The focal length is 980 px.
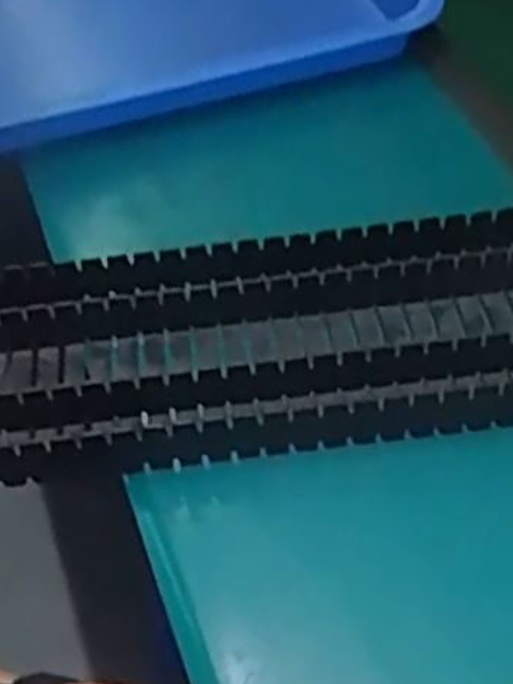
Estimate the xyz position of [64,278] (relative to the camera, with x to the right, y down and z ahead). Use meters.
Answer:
(-0.110, -0.035, 0.572)

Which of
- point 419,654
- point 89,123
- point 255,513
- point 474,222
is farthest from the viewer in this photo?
point 89,123

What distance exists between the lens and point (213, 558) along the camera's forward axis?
1.542ft

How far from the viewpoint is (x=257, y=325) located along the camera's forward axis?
1.856 feet

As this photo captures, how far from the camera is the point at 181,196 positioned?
2.139 ft

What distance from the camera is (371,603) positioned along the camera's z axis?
44.6 centimetres

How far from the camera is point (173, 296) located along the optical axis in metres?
0.555

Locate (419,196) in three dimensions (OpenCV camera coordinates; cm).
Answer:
(9.6, -8.4, 59.5)

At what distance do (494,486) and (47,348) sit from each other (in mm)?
258

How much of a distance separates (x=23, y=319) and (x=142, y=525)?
0.470ft

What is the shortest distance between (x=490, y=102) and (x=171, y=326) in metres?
0.302

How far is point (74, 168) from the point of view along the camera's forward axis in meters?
0.683

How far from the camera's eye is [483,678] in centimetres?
41.2

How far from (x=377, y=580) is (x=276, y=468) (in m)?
0.083

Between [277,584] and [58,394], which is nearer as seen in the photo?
[277,584]

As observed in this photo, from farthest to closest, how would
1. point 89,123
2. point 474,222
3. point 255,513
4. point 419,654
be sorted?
point 89,123, point 474,222, point 255,513, point 419,654

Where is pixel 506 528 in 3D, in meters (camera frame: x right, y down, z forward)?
(0.120, 0.089, 0.466)

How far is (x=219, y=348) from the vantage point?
0.569 m

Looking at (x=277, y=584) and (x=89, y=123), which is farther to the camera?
(x=89, y=123)

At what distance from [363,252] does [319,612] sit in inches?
8.52

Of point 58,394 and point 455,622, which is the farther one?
point 58,394

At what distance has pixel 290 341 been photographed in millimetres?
569

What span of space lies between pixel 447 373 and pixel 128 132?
303 mm
